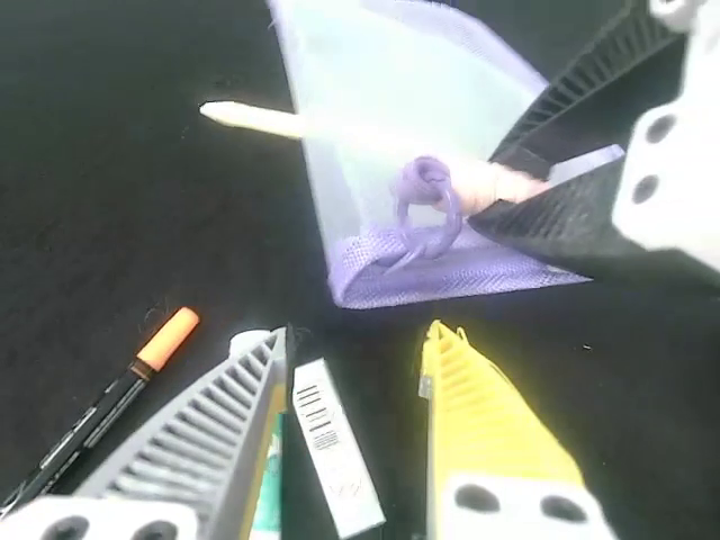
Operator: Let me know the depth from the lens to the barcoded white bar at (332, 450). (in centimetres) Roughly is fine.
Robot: 17
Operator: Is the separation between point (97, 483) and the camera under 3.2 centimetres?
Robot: no
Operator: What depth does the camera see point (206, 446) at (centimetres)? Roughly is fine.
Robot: 9
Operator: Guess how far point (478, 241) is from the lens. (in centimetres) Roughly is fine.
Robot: 15
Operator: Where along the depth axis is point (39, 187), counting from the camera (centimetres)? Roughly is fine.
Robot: 27
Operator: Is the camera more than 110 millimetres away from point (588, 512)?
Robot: no
